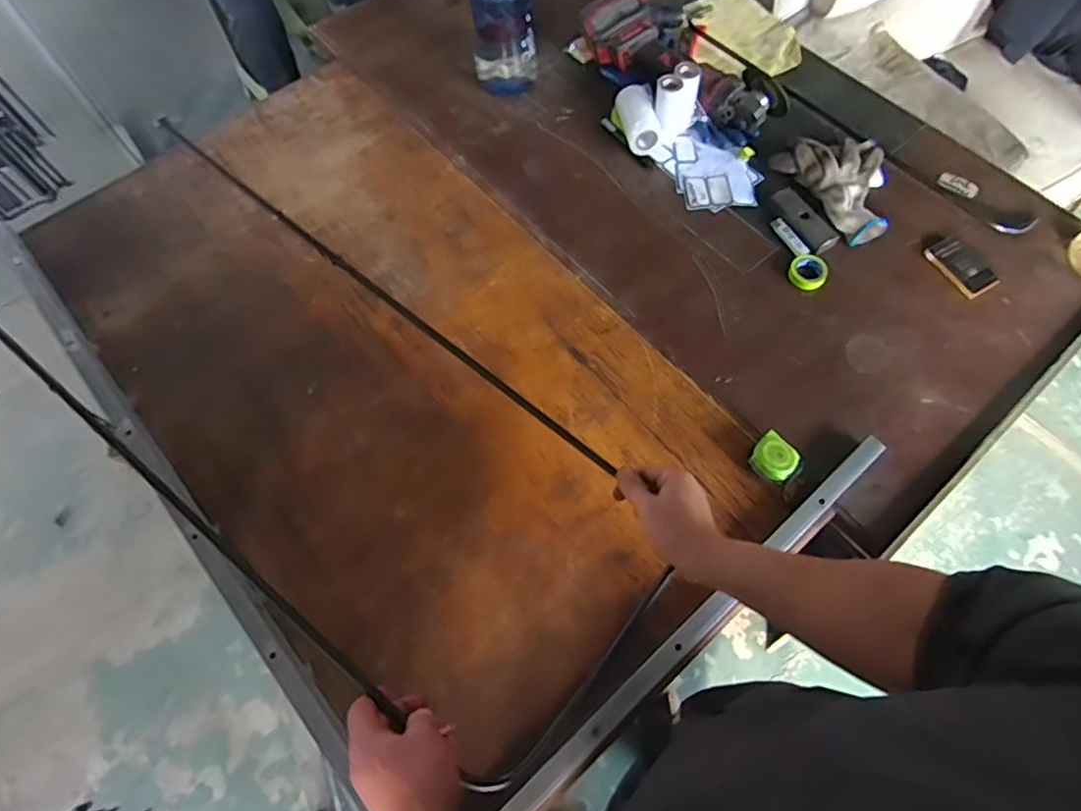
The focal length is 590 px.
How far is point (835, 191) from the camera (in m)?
0.944
